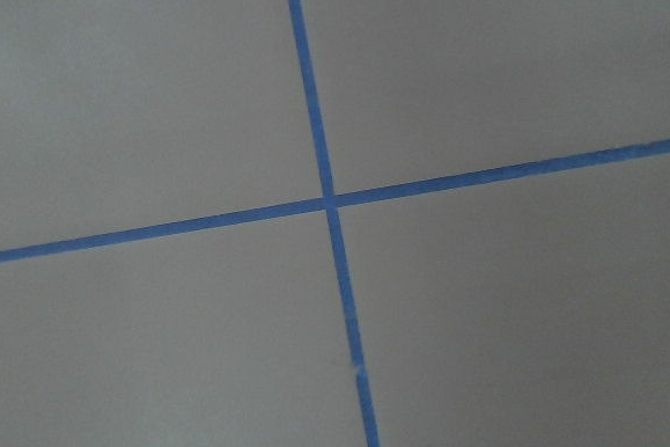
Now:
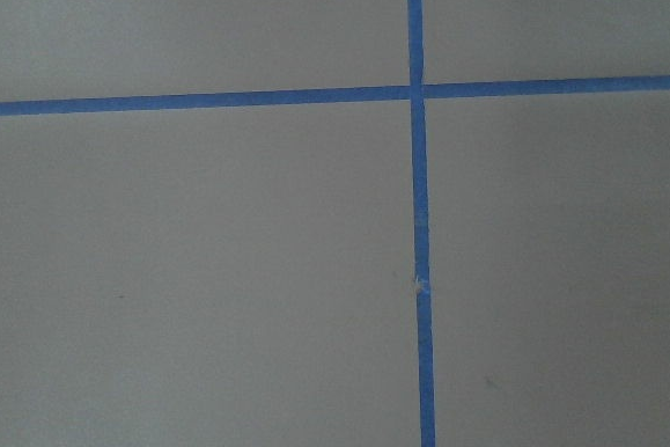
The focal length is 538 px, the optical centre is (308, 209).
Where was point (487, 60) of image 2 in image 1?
[387, 166]
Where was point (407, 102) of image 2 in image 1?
[324, 212]
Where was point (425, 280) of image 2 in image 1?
[361, 365]
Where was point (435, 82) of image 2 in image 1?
[343, 192]
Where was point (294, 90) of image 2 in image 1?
[227, 215]
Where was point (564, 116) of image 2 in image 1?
[461, 206]
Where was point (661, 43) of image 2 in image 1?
[541, 128]
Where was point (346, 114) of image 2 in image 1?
[273, 229]
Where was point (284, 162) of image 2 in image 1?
[228, 277]
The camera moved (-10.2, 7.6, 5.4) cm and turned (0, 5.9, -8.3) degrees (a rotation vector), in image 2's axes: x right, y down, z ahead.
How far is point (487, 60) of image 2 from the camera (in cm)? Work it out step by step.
In image 1: (387, 166)
Lens distortion: small
Corrected for the turn = (387, 166) rotated by (0, -5.9, 8.3) degrees = (337, 174)
Disparity in x = 337 - 487 = -150 px
Pixels from centre = 337 - 308 = 29 px
Depth = (focal length * move right - pixels from centre * move ahead) / disparity = (538 * (-10.2) - 29 * 5.4) / (-150) = (-5487.6 - 156.6) / (-150) = -5644.2 / (-150) = 37.6 cm
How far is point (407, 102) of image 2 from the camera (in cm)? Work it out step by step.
In image 1: (324, 212)
Lens distortion: small
Corrected for the turn = (324, 212) rotated by (0, -5.9, 8.3) degrees = (268, 210)
Disparity in x = 268 - 407 = -139 px
Pixels from centre = 268 - 308 = -40 px
Depth = (focal length * move right - pixels from centre * move ahead) / disparity = (538 * (-10.2) - (-40) * 5.4) / (-139) = (-5487.6 - (-216)) / (-139) = -5271.6 / (-139) = 37.9 cm
